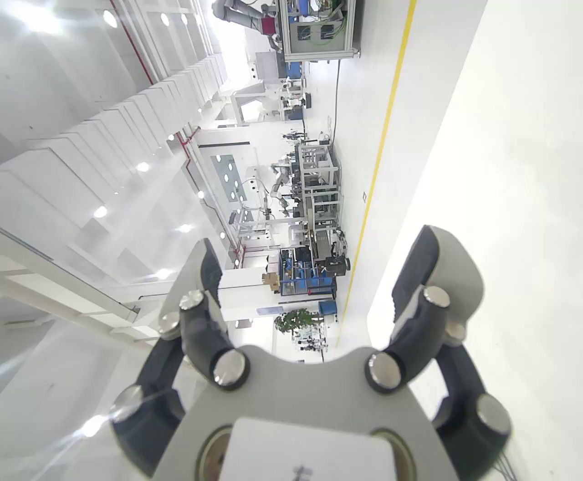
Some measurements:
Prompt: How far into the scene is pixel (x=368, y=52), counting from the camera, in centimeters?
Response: The camera is 224.4 cm from pixel (x=368, y=52).

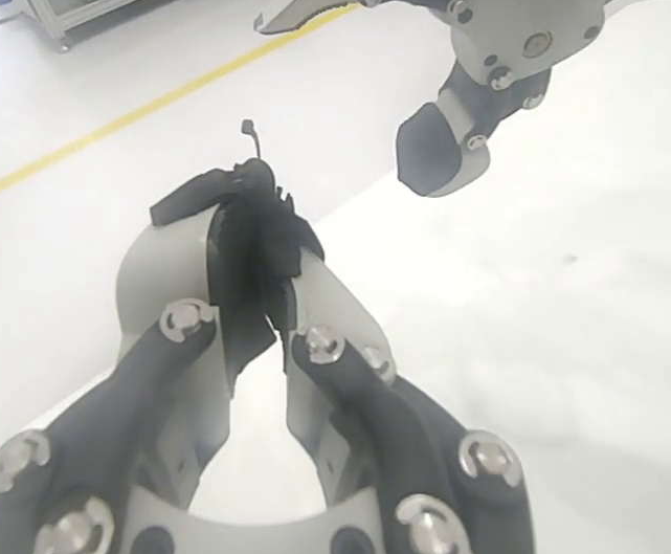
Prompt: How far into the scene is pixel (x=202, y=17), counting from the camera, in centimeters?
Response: The camera is 250.6 cm from pixel (x=202, y=17).

